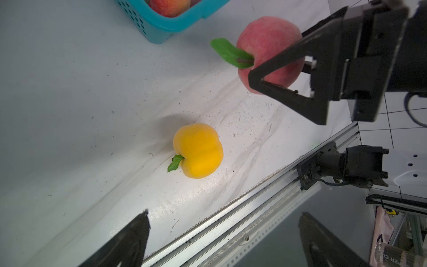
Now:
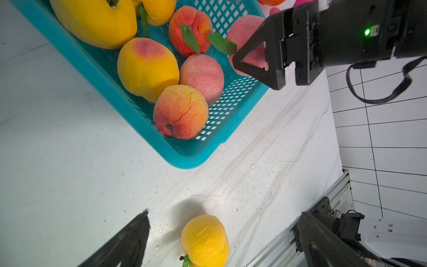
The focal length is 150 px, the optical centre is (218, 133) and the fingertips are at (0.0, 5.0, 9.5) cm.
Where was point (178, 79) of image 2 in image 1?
out of view
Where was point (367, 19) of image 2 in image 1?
out of view
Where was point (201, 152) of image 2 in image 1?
[178, 15]
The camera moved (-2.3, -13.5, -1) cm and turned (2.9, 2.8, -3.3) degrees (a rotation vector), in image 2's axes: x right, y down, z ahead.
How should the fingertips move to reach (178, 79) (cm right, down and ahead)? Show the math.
Same point in image 1: out of view, so can't triangulate
Estimated depth ≈ 21.4 cm
Right of the camera ≈ -5.7 cm
Down from the camera ≈ -7.3 cm
From the fingertips = (right, down, depth) - fingertips = (-5.7, -7.3, 21.4) - (0.0, 5.0, 9.5) = (-5.7, -12.3, 11.9) cm
Is that point where the fingertips would close? no
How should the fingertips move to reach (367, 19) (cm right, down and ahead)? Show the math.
Same point in image 1: out of view, so can't triangulate
Estimated depth ≈ 11.8 cm
Right of the camera ≈ 11.8 cm
Down from the camera ≈ -8.5 cm
From the fingertips = (right, down, depth) - fingertips = (11.8, -8.5, 11.8) - (0.0, 5.0, 9.5) = (11.8, -13.5, 2.3) cm
Is that point where the fingertips would close? no
